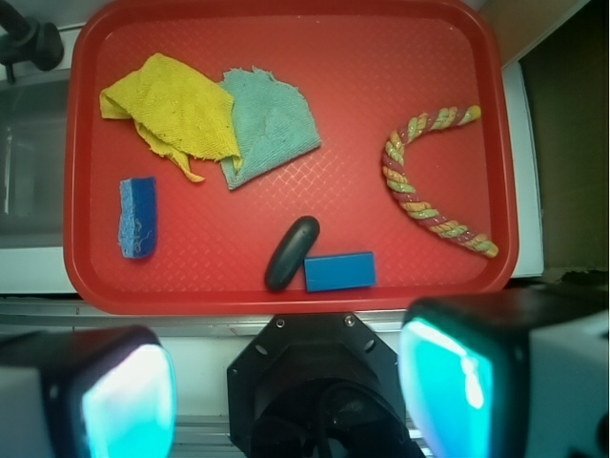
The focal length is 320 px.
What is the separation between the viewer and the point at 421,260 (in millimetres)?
278

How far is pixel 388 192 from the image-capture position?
0.28m

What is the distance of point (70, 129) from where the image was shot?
274mm

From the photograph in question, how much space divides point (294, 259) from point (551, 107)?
0.906 feet

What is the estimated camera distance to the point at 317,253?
0.28 metres

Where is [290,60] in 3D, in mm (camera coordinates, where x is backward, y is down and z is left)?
(-287, -160, 0)

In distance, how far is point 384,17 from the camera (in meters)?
0.29

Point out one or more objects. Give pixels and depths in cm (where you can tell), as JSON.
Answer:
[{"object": "blue sponge", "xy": [137, 217], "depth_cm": 26.1}, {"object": "red tray", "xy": [381, 56], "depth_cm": 28.8}, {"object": "braided rope", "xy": [396, 171]}, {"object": "blue block", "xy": [340, 271], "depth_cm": 26.3}, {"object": "yellow cloth", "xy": [172, 113], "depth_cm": 26.3}, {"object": "pale blue-green cloth", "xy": [271, 118], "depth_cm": 27.6}]

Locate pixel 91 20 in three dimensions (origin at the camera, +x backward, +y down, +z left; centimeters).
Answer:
(-27.7, -20.4, 19.0)

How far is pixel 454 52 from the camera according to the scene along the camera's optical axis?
28.9 centimetres

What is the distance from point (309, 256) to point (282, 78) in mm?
164

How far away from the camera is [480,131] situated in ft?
0.94

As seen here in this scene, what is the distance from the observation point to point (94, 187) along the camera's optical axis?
28.1cm

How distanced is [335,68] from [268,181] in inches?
4.88

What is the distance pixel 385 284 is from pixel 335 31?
0.791ft
